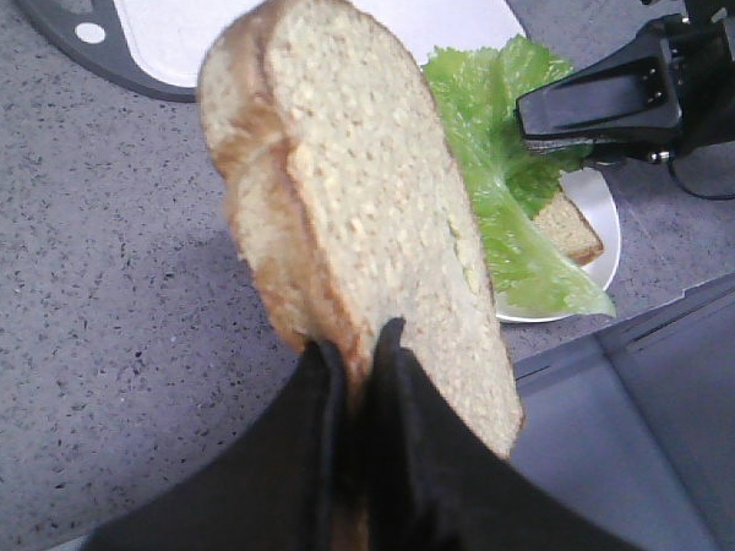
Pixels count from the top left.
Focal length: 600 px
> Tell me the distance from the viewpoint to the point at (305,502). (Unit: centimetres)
6.6 centimetres.
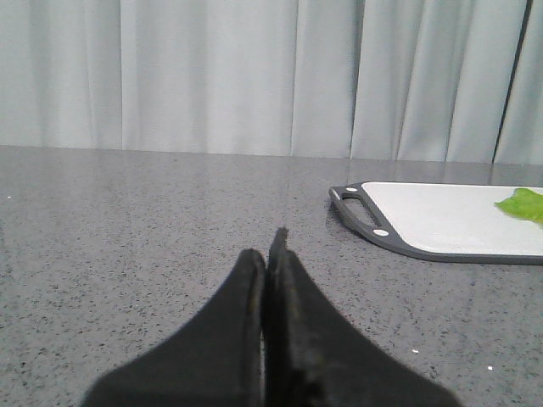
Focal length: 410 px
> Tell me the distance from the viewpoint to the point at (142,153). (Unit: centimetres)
77.1 centimetres.
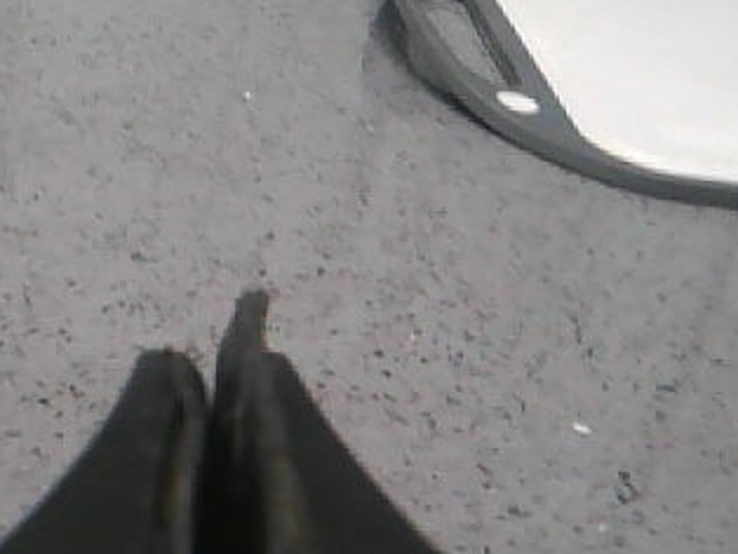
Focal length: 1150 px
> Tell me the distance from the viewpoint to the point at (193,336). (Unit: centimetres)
27.7 centimetres.
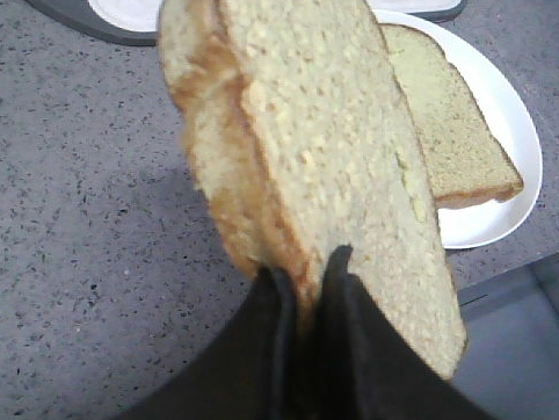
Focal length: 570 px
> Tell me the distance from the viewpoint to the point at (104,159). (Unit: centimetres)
30.9 centimetres.
